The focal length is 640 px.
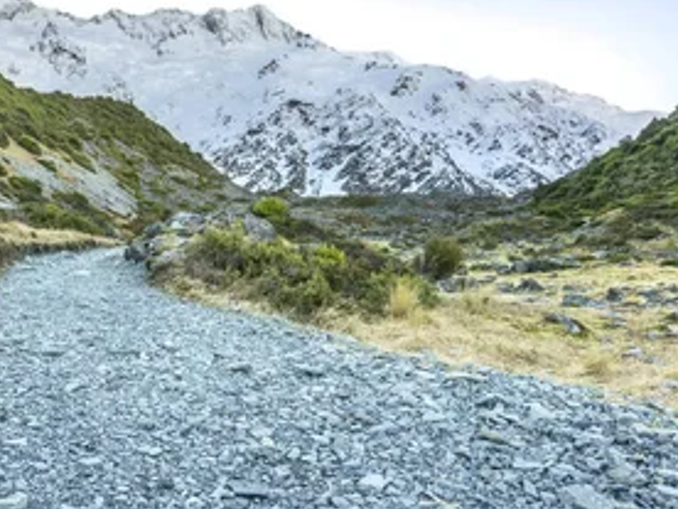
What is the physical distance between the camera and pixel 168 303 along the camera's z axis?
1343 cm

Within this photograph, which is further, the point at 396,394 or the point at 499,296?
the point at 499,296

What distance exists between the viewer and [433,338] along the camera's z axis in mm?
12206

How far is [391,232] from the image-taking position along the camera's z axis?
64767 mm

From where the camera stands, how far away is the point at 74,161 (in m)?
46.8

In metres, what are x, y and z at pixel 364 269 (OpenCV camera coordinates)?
(0.53, 0.39, 17.72)

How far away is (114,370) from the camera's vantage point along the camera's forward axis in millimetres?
7635

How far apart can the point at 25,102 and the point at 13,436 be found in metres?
59.9

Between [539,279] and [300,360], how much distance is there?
21702 mm

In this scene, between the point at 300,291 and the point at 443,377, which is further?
the point at 300,291

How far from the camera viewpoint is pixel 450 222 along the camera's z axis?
245ft

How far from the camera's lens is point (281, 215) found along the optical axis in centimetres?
3006

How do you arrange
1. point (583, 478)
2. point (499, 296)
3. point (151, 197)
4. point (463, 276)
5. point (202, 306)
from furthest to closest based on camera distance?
point (151, 197) → point (463, 276) → point (499, 296) → point (202, 306) → point (583, 478)

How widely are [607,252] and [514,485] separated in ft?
116

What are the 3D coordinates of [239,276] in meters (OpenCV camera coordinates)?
(-2.49, 0.54, 15.50)

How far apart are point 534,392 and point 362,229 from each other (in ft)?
187

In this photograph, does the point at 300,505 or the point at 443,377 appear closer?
the point at 300,505

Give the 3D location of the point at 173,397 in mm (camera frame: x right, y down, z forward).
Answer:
(-1836, 1569, 6839)

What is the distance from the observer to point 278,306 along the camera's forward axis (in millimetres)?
13695

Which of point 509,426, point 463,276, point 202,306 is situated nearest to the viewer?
point 509,426

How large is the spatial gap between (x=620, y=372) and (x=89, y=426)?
25.9 ft

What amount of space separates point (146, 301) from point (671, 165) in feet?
205

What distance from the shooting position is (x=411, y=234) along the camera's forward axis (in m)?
61.5
